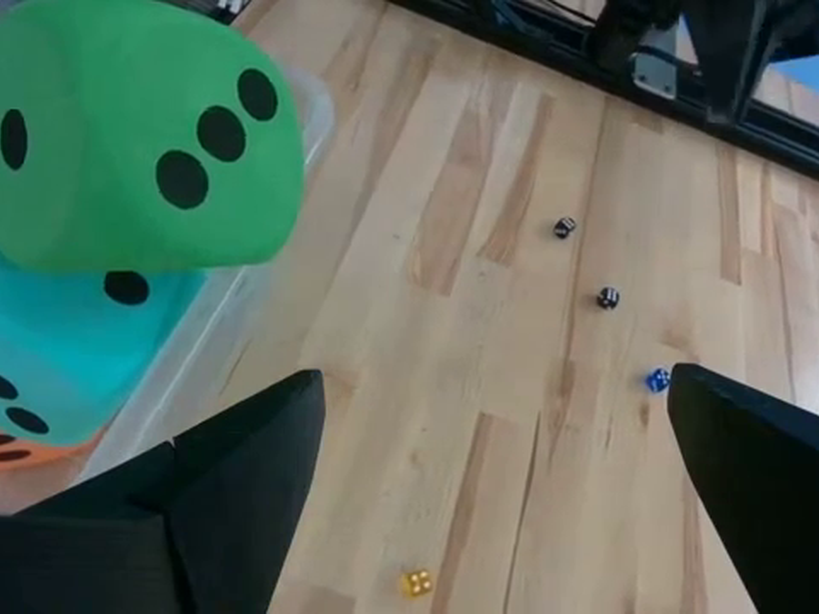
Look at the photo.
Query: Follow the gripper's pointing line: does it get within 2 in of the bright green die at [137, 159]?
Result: No.
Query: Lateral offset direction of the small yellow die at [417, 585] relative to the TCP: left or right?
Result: Left.
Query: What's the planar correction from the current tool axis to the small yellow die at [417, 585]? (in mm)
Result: 35 mm left; 216 mm down.
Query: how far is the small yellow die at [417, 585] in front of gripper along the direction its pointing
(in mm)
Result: Roughly 153 mm.
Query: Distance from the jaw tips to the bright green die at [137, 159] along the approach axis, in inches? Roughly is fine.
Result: Roughly 2 in.
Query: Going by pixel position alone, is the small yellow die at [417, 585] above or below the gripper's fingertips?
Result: Below.
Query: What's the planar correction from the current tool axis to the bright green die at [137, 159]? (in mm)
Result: 96 mm left; 40 mm up.
